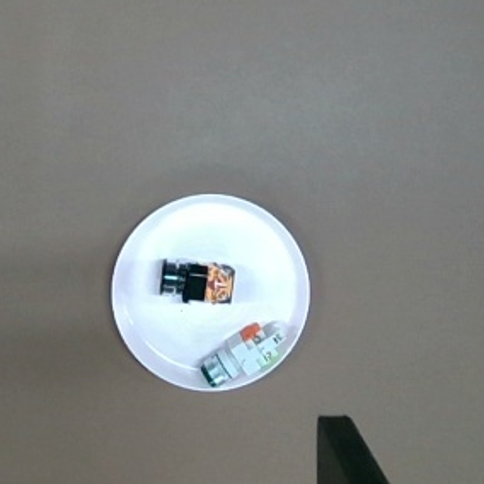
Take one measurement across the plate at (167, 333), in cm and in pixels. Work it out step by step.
Physical span ≈ 18.6 cm
Edges: (111, 293), (309, 293)
Apparent span = 309 − 111 = 198 px
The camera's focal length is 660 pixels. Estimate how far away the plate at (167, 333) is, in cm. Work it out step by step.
Distance from the camera = focal length × physical span ÷ apparent span = 660 × 18.6 ÷ 198 = 62.0 cm
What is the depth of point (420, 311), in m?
0.631
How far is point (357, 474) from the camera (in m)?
0.121
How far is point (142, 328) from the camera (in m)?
0.628
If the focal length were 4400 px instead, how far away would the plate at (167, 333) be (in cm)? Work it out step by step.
Distance from the camera = focal length × physical span ÷ apparent span = 4400 × 18.6 ÷ 198 = 413.3 cm
